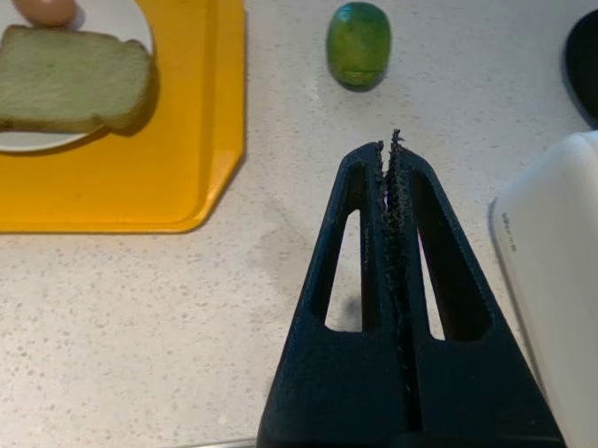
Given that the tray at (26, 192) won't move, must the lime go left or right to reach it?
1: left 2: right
1: left
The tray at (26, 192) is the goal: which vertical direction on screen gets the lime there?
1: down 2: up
1: down
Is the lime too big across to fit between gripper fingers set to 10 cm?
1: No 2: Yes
1: No
